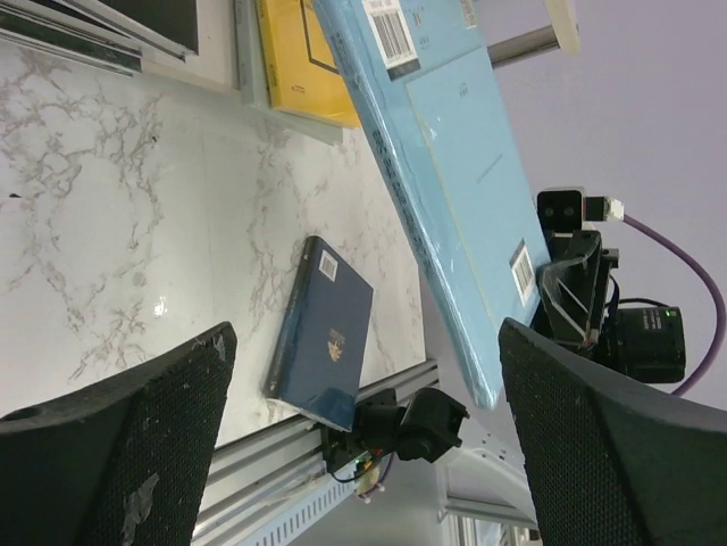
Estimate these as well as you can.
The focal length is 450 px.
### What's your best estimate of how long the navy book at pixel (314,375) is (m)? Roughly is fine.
around 0.22 meters

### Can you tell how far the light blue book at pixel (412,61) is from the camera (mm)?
The camera is 206 millimeters from the light blue book at pixel (412,61).

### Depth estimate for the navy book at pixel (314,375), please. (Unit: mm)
That's 539 millimeters.

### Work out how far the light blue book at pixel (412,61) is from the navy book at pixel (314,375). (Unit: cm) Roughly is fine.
I get 41 centimeters.

